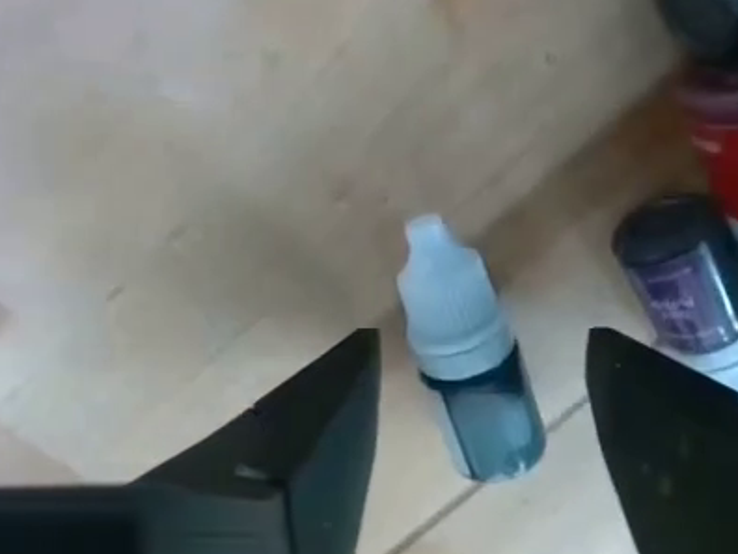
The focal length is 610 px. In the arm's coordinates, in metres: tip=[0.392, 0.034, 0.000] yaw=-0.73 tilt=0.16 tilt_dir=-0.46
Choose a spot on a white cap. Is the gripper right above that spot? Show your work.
White cap: at (461, 334)
Where the gripper would land: (497, 363)
Gap right in the image ≈ -0.007 m
Gap up in the image ≈ 0.008 m
Image right, in the arm's axes = (cos(yaw), sin(yaw)) = (cos(-0.73), sin(-0.73)) = (0.745, -0.667)
Image up, in the arm's axes = (-sin(yaw), cos(yaw)) = (0.667, 0.745)
Move = gap right × image right + gap up × image up = -0.007 × (0.745, -0.667) + 0.008 × (0.667, 0.745) = (0.000, 0.011) m
Target = tip + move = (0.392, 0.034) + (0.000, 0.011) = (0.392, 0.045) m
Distance to move = √(0.000² + 0.011²) = 0.011 m
Lined up (within 0.02 m)? 0.011 < 0.02, so yes
